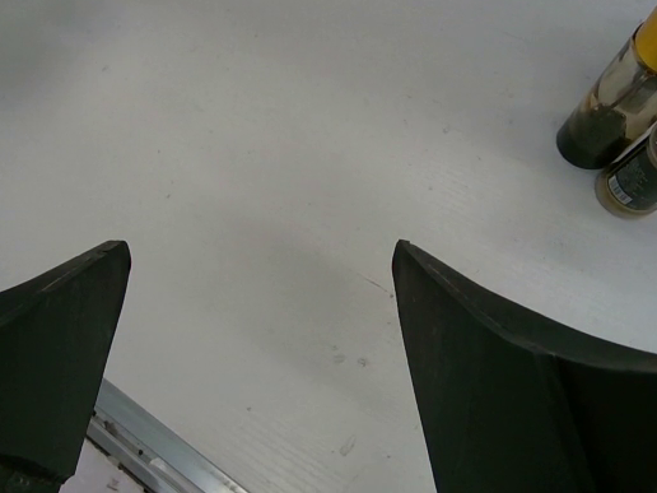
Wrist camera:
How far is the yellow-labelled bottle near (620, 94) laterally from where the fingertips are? Right by 7.8 inches
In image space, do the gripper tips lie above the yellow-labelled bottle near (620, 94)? No
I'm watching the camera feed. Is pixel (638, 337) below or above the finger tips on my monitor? Below
